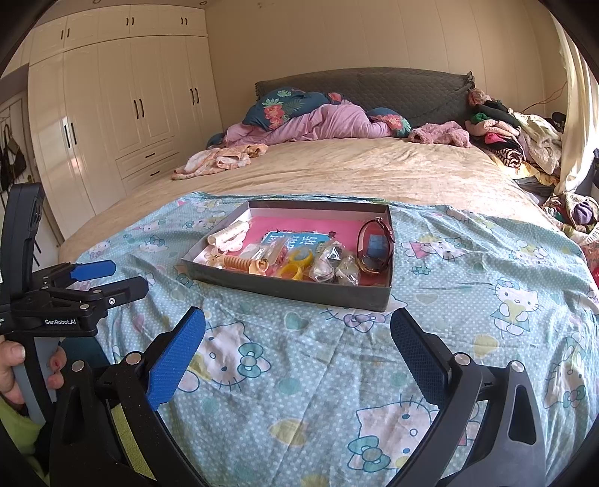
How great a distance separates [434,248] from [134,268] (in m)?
0.551

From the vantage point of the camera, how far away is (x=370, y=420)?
152 mm

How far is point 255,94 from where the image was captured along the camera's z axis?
6.876 feet

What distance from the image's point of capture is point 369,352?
0.210 m

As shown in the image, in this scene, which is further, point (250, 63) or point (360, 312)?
point (250, 63)

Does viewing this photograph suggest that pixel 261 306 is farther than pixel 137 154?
No

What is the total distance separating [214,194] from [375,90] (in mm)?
1771

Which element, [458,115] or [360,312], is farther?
[458,115]

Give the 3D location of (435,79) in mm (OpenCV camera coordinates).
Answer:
(1173, -1415, 1292)

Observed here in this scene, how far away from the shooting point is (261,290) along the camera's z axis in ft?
0.965

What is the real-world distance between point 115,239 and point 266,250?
0.503 metres

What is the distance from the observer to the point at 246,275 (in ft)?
0.930

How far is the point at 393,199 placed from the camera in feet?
1.654

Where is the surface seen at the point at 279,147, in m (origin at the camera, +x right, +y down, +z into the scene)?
(-0.114, -0.618, 1.351)

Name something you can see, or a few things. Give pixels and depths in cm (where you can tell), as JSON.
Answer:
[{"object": "orange spiral hair tie", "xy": [240, 262]}, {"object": "dark bangle", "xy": [374, 247]}, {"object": "shallow grey tray", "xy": [285, 290], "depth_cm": 28.0}]

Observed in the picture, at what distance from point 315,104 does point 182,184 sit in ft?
3.526

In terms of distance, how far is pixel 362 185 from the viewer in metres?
0.609

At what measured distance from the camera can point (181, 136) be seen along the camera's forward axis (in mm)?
2168
